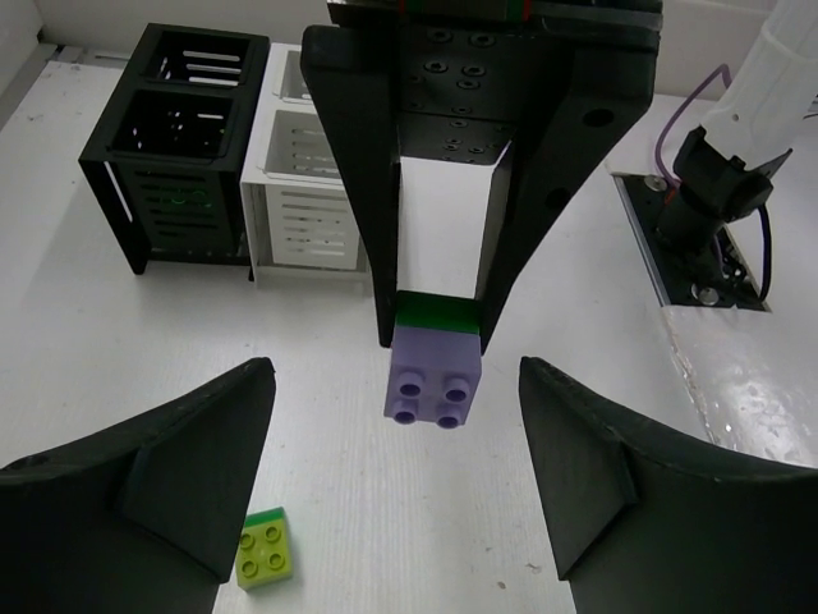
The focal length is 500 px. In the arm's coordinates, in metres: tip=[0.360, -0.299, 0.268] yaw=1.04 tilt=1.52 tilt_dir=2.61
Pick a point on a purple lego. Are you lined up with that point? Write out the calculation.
Purple lego: at (436, 370)
Spot straight below the gripper: (362, 546)
Offset right in the image ≈ 0.016 m
Offset up in the image ≈ 0.010 m
Image right, in the arm's axes = (cos(yaw), sin(yaw)) = (cos(1.04), sin(1.04)) = (0.506, 0.862)
Image up, in the arm's axes = (-sin(yaw), cos(yaw)) = (-0.862, 0.506)
Move = offset right × image right + offset up × image up = 0.016 × (0.506, 0.862) + 0.010 × (-0.862, 0.506) = (-0.001, 0.019) m
Target = tip + move = (0.360, -0.299) + (-0.001, 0.019) = (0.359, -0.280) m
Distance to move = √((-0.001)² + 0.019²) = 0.019 m
Lined up (within 0.02 m)? 0.019 < 0.02, so yes
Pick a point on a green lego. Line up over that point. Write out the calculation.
Green lego: at (262, 559)
Spot straight below the gripper: (362, 546)
Offset right in the image ≈ -0.062 m
Offset up in the image ≈ -0.017 m
Image right, in the arm's axes = (cos(yaw), sin(yaw)) = (cos(1.04), sin(1.04)) = (0.506, 0.862)
Image up, in the arm's axes = (-sin(yaw), cos(yaw)) = (-0.862, 0.506)
Move = offset right × image right + offset up × image up = -0.062 × (0.506, 0.862) + (-0.017) × (-0.862, 0.506) = (-0.017, -0.062) m
Target = tip + move = (0.360, -0.299) + (-0.017, -0.062) = (0.343, -0.361) m
Distance to move = √((-0.017)² + (-0.062)²) = 0.064 m
Lined up before moving (within 0.02 m)? 0.064 ≥ 0.02, so no
